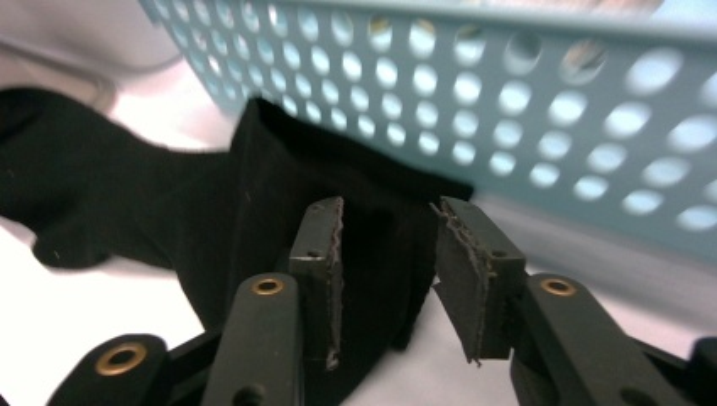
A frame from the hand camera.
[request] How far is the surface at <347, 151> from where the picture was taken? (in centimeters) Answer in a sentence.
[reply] The distance from the camera to the surface at <347, 151> is 17.6 cm.
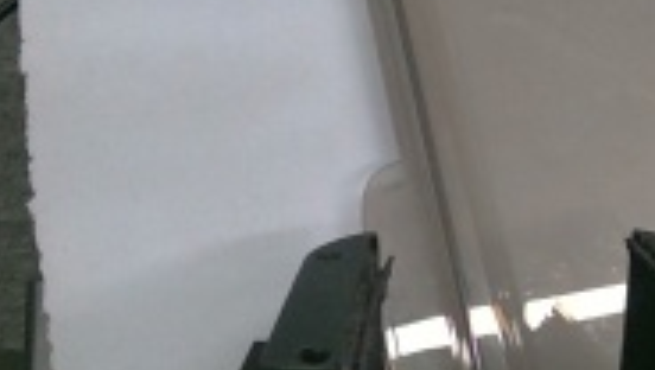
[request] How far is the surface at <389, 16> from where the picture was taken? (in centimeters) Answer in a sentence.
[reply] The distance from the camera to the surface at <389, 16> is 14.2 cm.
